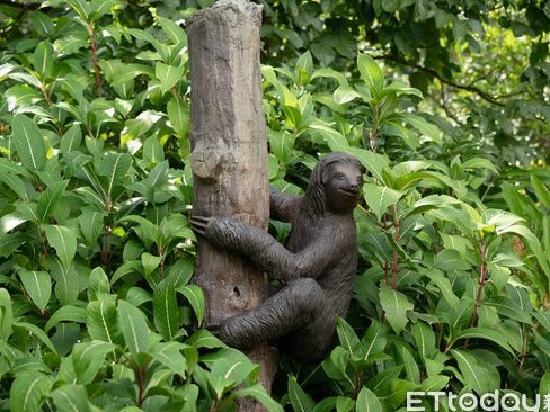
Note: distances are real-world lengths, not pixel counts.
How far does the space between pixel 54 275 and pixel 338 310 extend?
118cm

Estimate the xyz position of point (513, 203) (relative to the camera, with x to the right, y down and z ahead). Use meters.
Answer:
(1.35, -0.02, 5.00)

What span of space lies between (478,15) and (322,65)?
4.00 ft

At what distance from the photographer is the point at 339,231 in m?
3.63

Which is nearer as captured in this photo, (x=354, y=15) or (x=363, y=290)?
(x=363, y=290)

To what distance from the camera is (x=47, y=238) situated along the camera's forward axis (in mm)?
3475

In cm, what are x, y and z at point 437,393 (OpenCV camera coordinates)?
(66, 76, 358)

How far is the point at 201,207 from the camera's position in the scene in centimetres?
363

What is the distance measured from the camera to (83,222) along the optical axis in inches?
145

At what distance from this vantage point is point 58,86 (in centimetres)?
483

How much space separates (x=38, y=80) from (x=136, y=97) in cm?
55

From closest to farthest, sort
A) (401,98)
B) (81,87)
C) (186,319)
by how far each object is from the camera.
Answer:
1. (186,319)
2. (81,87)
3. (401,98)

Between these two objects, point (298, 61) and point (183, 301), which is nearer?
point (183, 301)

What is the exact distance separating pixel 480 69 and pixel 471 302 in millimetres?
5804

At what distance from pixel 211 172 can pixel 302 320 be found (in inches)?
27.3

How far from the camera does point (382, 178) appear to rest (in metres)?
3.79

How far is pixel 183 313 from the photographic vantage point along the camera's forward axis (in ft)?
11.7

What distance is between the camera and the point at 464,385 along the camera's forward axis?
3.82 metres

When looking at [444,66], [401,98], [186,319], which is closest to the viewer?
[186,319]

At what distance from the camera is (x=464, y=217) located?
12.2ft

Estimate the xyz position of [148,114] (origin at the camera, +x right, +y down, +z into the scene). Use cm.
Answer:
(-66, -48, 460)

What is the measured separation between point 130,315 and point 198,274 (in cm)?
77
